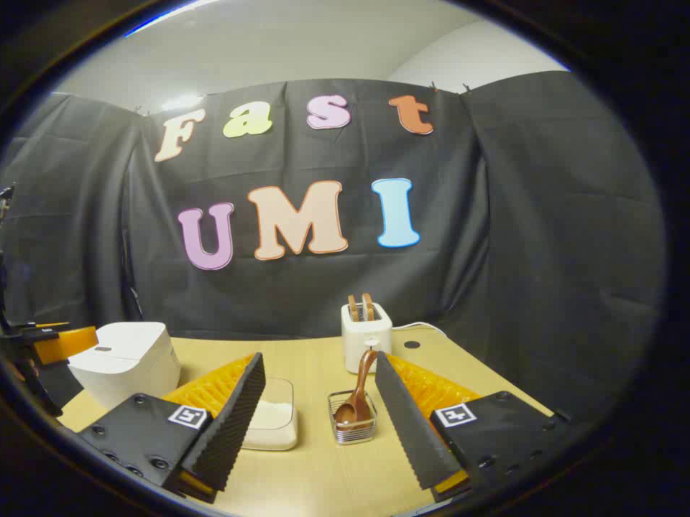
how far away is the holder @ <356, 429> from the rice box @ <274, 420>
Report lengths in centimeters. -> That's roughly 18.4 cm.
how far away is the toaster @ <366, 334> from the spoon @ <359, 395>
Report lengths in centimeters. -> That's roughly 20.8 cm.
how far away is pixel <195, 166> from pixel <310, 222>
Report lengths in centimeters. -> That's roughly 62.7 cm.
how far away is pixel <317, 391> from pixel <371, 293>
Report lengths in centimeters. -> That's roughly 50.0 cm.
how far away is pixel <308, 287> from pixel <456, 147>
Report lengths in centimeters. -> That's roughly 98.9 cm.
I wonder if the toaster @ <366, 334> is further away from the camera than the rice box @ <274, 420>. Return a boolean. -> True
